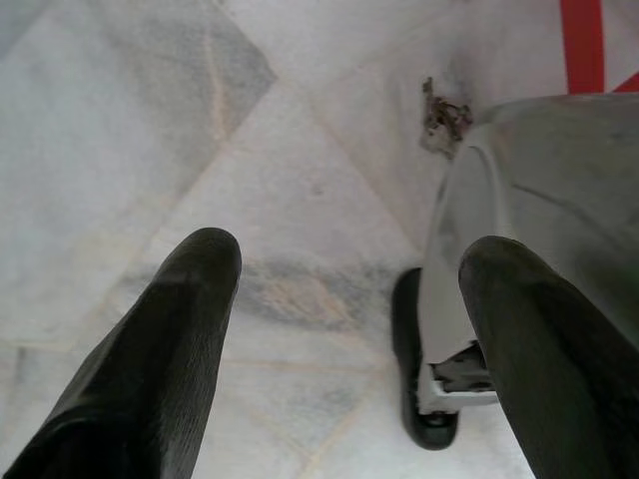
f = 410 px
Looking at this photo, what's the depth of the spot at pixel (18, 432)?
Somewhere near 51.5 cm.

What's the z-distance of the spot at pixel (283, 452) from the camera?
I'd estimate 49.7 cm.

What distance separates the spot at pixel (211, 274) from the camera?
Roughly 8.1 cm from the viewpoint.

